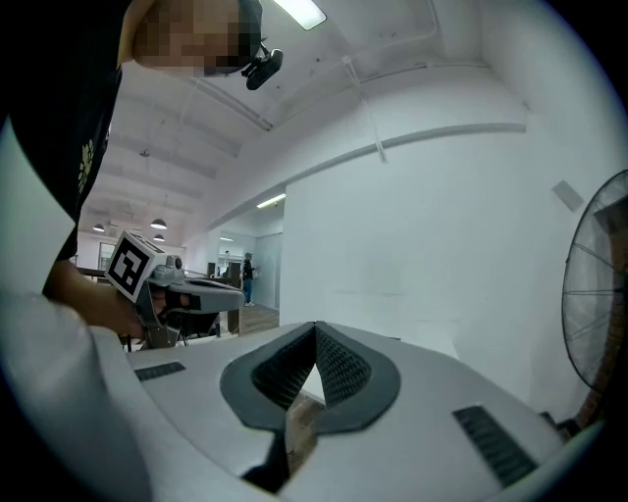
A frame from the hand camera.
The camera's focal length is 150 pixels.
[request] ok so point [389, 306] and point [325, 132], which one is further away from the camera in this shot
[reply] point [325, 132]
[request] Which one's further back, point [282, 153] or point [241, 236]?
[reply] point [241, 236]
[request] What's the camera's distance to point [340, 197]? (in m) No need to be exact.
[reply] 1.1 metres
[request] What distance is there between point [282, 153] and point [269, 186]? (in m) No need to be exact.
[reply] 0.5 metres
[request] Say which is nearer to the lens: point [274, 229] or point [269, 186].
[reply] point [269, 186]
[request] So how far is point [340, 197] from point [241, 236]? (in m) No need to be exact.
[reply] 4.5 metres
